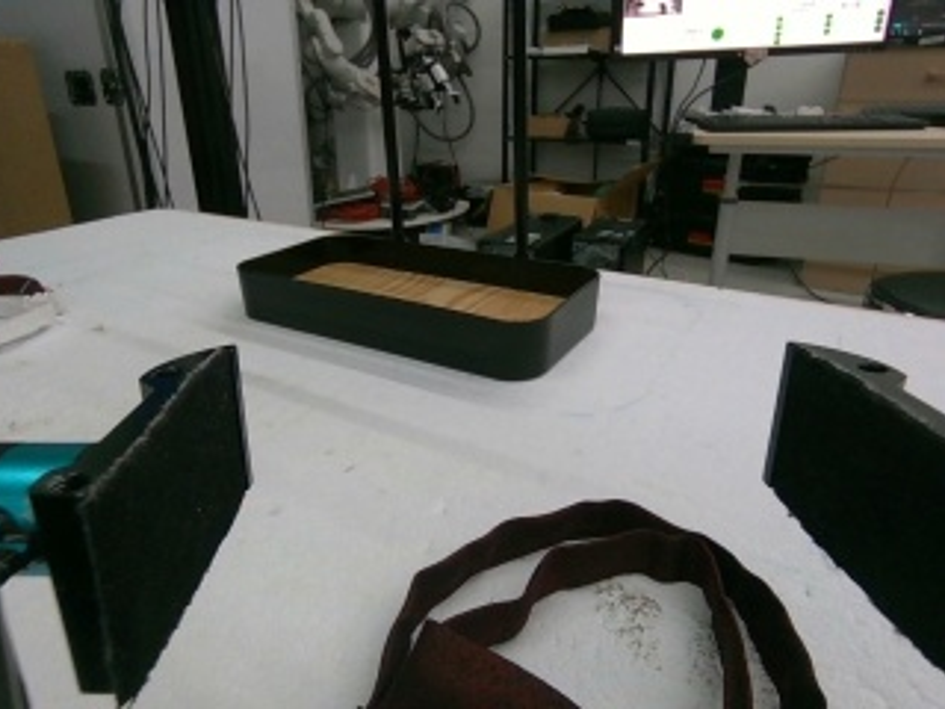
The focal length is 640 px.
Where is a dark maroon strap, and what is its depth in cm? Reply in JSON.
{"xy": [636, 545], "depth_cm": 18.1}
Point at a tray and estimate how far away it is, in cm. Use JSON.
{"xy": [373, 276], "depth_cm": 42.2}
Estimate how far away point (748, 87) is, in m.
2.685
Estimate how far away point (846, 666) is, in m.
0.154
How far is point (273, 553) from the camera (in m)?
0.196
